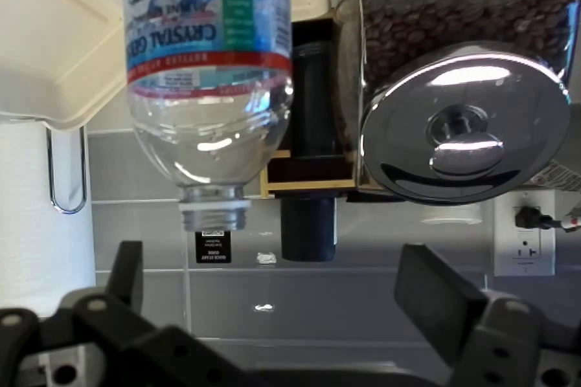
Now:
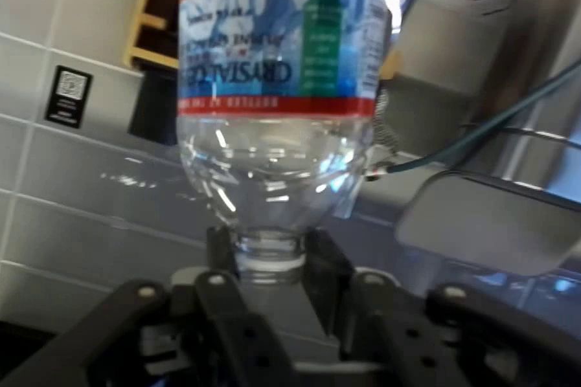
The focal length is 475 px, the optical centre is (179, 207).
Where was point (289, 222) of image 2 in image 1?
moved
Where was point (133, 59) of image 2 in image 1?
[269, 193]
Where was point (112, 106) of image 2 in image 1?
[257, 234]
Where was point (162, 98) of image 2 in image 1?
[304, 219]
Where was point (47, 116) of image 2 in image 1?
[198, 259]
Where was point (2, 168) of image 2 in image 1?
[170, 318]
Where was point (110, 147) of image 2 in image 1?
[262, 270]
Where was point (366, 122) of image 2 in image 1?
moved
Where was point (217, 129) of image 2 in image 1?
moved
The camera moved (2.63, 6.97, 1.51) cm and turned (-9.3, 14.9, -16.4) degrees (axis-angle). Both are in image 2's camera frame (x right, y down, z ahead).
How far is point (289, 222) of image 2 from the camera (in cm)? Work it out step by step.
Same point in image 1: it moved, so can't triangulate
Depth by eye ≈ 15.1 cm
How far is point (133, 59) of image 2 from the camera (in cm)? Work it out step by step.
Same point in image 1: (269, 193)
Lens distortion: small
Without the rotation = (269, 193) rotated by (9.3, -14.9, 16.4) degrees = (158, 125)
Shift in y = 125 - 59 = 66 px
Pixels from centre = 125 - 207 = -82 px
Depth = (focal length × move down - pixels from centre × move ahead) / shift = (475 × 6.97 - (-82) × 1.51) / 66 = (3310.75 - (-123.82)) / 66 = 3434.57 / 66 = 52.0 cm
